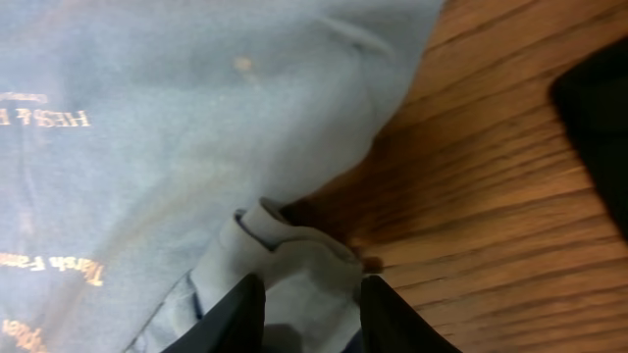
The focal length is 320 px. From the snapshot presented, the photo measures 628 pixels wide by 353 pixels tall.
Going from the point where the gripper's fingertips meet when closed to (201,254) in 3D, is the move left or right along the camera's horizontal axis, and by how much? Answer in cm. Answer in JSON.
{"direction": "left", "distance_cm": 4.1}

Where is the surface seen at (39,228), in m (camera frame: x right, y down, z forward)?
(-0.112, 0.022, 0.130)

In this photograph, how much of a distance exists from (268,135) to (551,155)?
0.09 metres

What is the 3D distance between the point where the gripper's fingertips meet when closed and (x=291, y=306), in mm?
18

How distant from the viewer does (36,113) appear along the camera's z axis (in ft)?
0.39

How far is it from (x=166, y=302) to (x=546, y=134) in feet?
0.49

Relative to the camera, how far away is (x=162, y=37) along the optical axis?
107 mm

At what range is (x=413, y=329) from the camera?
61 mm

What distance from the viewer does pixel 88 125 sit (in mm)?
117

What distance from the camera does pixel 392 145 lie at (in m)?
0.11

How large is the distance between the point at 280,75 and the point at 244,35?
17 millimetres

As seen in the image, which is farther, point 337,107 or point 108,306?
point 108,306

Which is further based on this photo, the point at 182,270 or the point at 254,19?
the point at 182,270

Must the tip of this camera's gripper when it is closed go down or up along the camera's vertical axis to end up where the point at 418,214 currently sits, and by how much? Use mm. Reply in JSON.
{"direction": "up", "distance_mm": 21}

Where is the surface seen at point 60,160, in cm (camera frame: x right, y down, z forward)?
(-9.7, -0.6, 12.2)

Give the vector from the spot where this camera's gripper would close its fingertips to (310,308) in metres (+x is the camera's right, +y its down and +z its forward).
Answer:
(0.000, 0.010, 0.013)

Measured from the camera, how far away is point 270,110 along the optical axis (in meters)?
0.11

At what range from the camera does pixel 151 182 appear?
0.387ft

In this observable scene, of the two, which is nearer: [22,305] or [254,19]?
[254,19]

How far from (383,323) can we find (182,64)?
10.0 cm

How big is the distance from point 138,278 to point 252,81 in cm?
9.0

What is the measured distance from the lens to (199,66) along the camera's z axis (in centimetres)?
10.8

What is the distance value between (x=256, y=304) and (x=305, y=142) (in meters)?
0.05

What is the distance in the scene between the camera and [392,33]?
100mm

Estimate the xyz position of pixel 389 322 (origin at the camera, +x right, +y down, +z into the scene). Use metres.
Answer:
(0.016, 0.030, 0.066)
